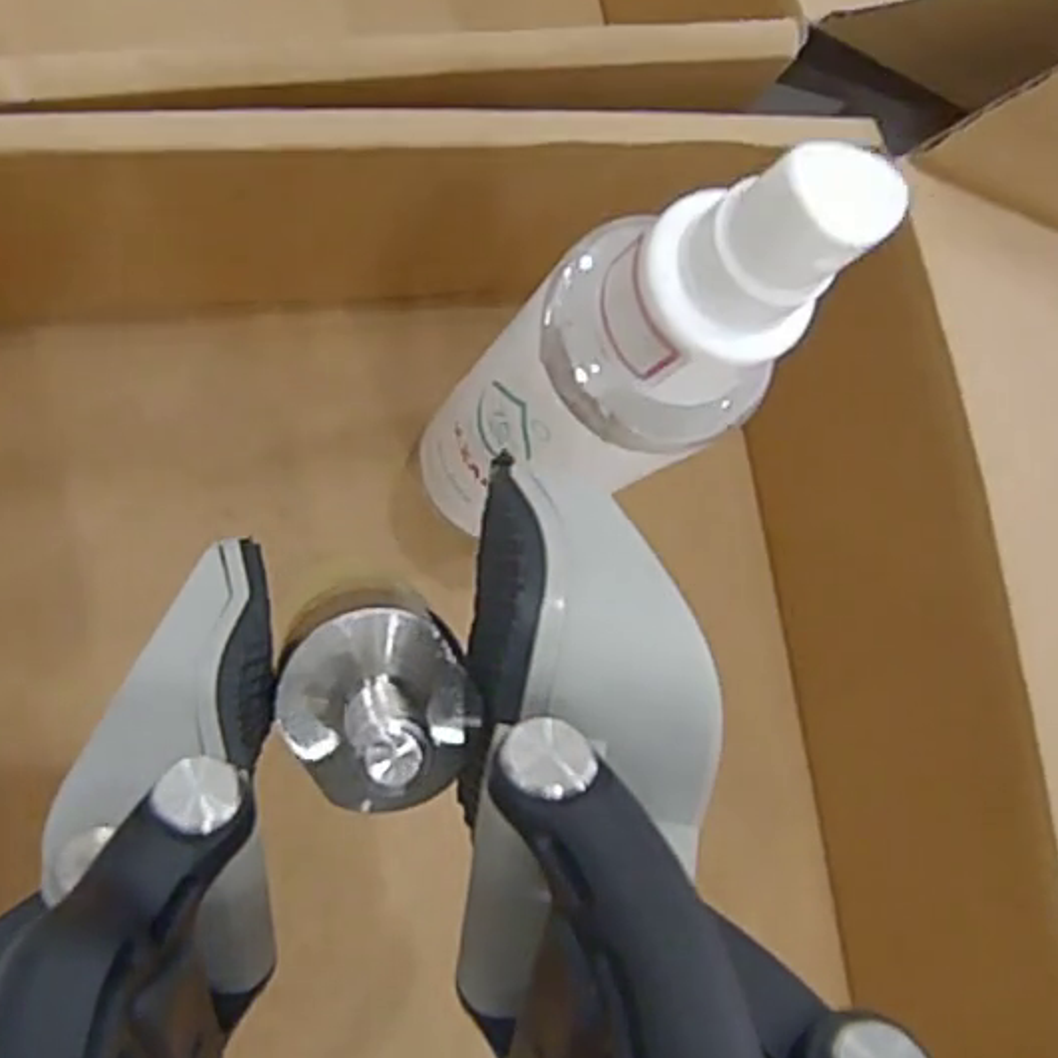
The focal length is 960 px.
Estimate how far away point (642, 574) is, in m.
0.10
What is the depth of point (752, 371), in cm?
13.8
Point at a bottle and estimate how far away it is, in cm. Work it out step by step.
Location: (640, 353)
Opposite edges: (568, 254), (751, 411)
Span in the image = sqrt((751 - 568)^2 + (411 - 254)^2) = 241 px
Physical span: about 3.8 cm
Depth = focal length * physical span / span in the image = 960 * 3.8 / 241 = 15.1 cm
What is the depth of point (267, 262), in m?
0.21
